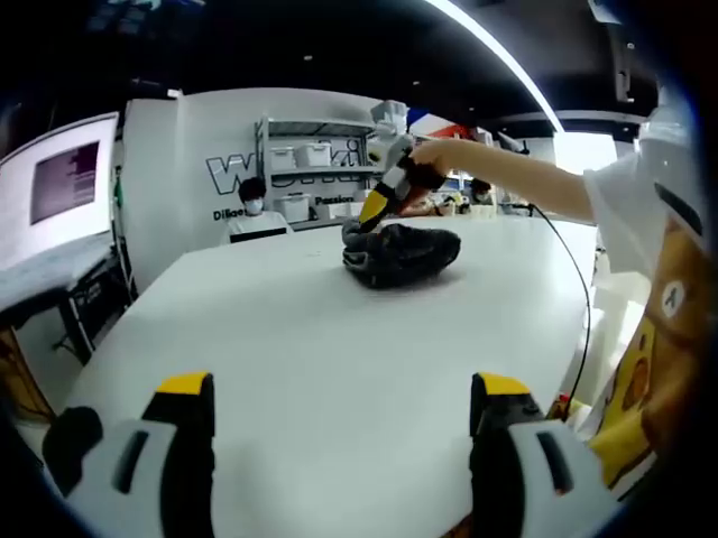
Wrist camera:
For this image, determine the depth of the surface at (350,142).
approximately 297.1 cm
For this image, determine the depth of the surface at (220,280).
approximately 47.4 cm
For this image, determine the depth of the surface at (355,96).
approximately 292.4 cm
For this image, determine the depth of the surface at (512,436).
approximately 4.7 cm
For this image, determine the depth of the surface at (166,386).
approximately 7.1 cm
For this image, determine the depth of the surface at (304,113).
approximately 257.0 cm
